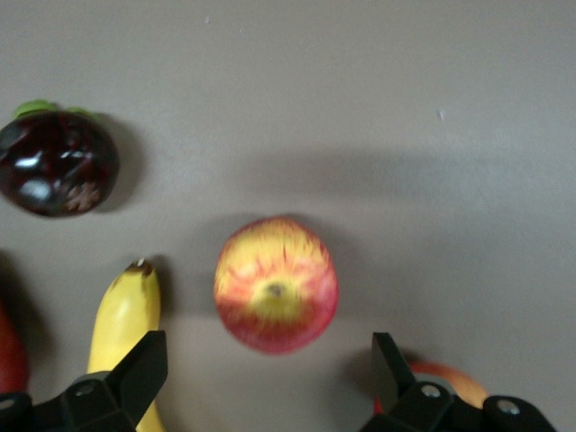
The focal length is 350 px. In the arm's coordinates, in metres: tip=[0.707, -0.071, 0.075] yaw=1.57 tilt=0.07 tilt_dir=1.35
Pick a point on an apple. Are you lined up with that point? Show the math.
Apple: at (276, 295)
Where the gripper would land: (268, 336)
Gap right in the image: about 0.005 m
Gap up in the image: about 0.021 m
Image right, in the arm's axes = (cos(yaw), sin(yaw)) = (cos(1.57), sin(1.57)) = (0.001, 1.000)
Image up, in the arm's axes = (-sin(yaw), cos(yaw)) = (-1.000, 0.001)
Move = gap right * image right + gap up * image up = 0.005 * (0.001, 1.000) + 0.021 * (-1.000, 0.001) = (-0.021, 0.005) m
Target = tip + move = (0.707, -0.071) + (-0.021, 0.005) = (0.686, -0.066) m
Distance to move = sqrt((-0.021)^2 + 0.005^2) = 0.022 m
Lined up (within 0.02 m)? 0.022 >= 0.02, so no
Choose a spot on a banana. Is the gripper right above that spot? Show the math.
Banana: at (124, 318)
Where the gripper would land: (268, 336)
Gap right in the image: about -0.085 m
Gap up in the image: about 0.002 m
Image right, in the arm's axes = (cos(yaw), sin(yaw)) = (cos(1.57), sin(1.57)) = (0.001, 1.000)
Image up, in the arm's axes = (-sin(yaw), cos(yaw)) = (-1.000, 0.001)
Move = gap right * image right + gap up * image up = -0.085 * (0.001, 1.000) + 0.002 * (-1.000, 0.001) = (-0.002, -0.085) m
Target = tip + move = (0.707, -0.071) + (-0.002, -0.085) = (0.705, -0.156) m
Distance to move = sqrt((-0.002)^2 + (-0.085)^2) = 0.085 m
Lined up (within 0.02 m)? 0.085 >= 0.02, so no
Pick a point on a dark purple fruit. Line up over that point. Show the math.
Dark purple fruit: at (55, 163)
Where the gripper would land: (268, 336)
Gap right in the image: about -0.106 m
Gap up in the image: about 0.092 m
Image right, in the arm's axes = (cos(yaw), sin(yaw)) = (cos(1.57), sin(1.57)) = (0.001, 1.000)
Image up, in the arm's axes = (-sin(yaw), cos(yaw)) = (-1.000, 0.001)
Move = gap right * image right + gap up * image up = -0.106 * (0.001, 1.000) + 0.092 * (-1.000, 0.001) = (-0.092, -0.106) m
Target = tip + move = (0.707, -0.071) + (-0.092, -0.106) = (0.615, -0.177) m
Distance to move = sqrt((-0.092)^2 + (-0.106)^2) = 0.140 m
Lined up before moving (within 0.02 m)? 0.140 >= 0.02, so no
